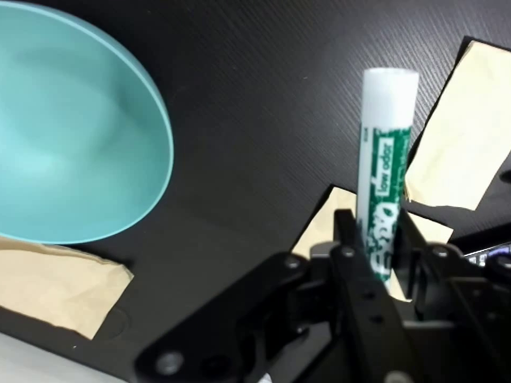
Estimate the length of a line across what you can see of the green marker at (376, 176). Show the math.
Actual span ≈ 1.7 cm
Endpoints: (357, 173), (403, 180)
Apparent span = √((403 - 357)² + (180 - 173)²) = 47 px
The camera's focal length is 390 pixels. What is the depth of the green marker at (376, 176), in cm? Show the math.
Distance from the camera = focal length · actual span / apparent span = 390 · 1.7 / 47 = 14.1 cm
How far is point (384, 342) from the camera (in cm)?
7.9
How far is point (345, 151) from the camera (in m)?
0.37
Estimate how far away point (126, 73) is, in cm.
28.6
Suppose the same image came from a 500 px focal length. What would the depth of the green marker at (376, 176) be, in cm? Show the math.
Distance from the camera = focal length · actual span / apparent span = 500 · 1.7 / 47 = 18.1 cm
